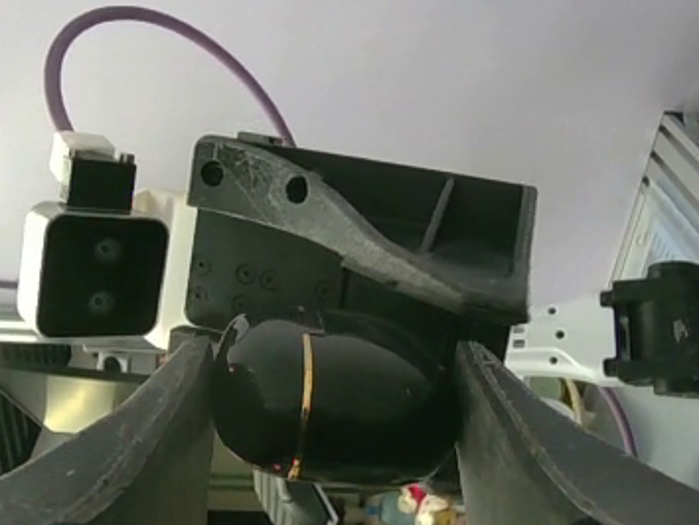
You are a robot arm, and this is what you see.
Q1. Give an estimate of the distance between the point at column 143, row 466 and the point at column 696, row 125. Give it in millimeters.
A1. 775 millimeters

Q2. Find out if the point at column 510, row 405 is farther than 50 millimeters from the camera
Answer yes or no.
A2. Yes

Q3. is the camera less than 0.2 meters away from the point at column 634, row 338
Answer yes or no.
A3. No

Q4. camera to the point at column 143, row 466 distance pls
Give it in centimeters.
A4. 8.6 centimeters

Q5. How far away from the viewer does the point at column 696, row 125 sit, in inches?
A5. 29.6 inches

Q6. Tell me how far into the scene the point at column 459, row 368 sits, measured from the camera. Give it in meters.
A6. 0.136 meters

